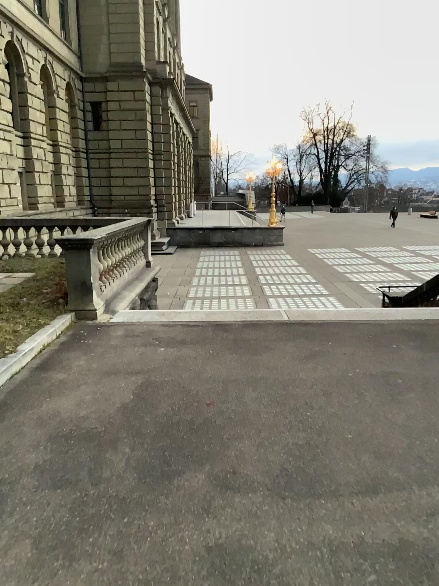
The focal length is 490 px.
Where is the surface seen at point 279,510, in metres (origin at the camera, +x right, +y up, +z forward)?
(0.31, -1.14, 2.48)

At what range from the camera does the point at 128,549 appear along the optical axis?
86.2 inches

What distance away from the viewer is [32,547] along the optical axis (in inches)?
86.8

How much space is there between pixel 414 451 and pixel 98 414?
2.17 meters

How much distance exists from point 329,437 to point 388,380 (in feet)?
4.02

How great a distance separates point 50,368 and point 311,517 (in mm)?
2859

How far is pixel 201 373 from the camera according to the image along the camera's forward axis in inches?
173

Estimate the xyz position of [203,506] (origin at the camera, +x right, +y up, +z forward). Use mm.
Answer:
(-78, -1133, 2510)

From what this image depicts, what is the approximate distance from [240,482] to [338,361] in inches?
88.2

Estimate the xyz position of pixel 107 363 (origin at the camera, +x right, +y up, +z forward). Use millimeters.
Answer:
(-1048, -729, 4578)

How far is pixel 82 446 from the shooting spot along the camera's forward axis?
3.11 meters

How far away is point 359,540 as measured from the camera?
2.27 metres

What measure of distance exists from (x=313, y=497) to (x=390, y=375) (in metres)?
2.01

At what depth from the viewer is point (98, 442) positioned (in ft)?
10.4

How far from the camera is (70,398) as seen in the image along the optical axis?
3830 mm

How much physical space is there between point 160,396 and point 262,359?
126cm

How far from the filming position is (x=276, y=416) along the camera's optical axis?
353 cm

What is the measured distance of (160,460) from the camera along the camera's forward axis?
2938mm
